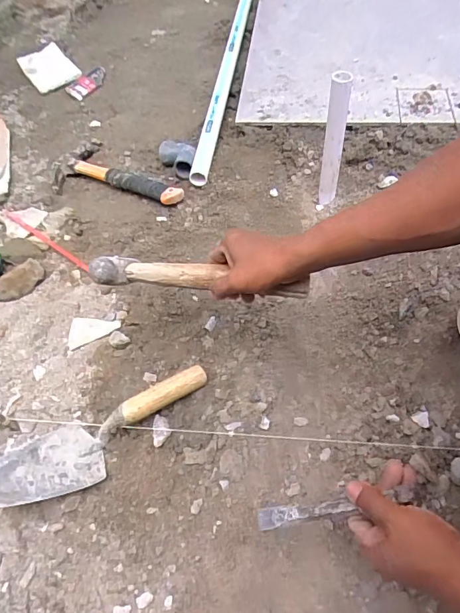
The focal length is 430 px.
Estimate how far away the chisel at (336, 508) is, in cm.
42.3
